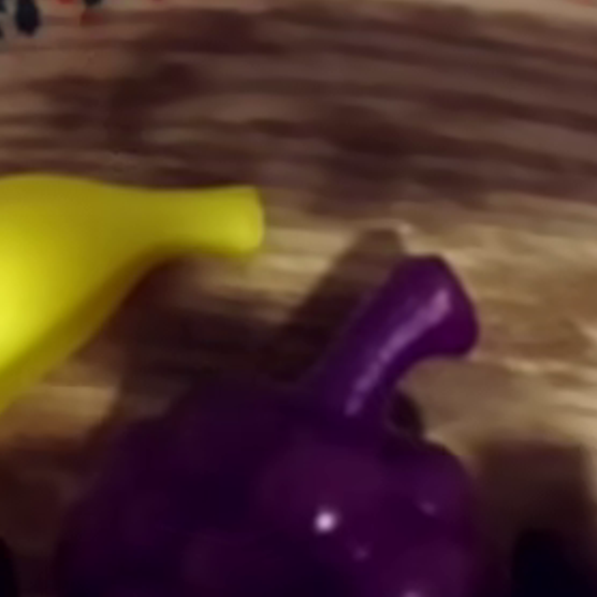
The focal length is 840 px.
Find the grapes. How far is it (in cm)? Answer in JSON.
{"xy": [293, 490], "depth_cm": 9.7}
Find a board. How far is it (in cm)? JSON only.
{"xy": [449, 106], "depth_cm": 13.5}
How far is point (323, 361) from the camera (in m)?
0.109
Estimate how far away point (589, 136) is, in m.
0.134
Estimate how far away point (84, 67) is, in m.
0.136
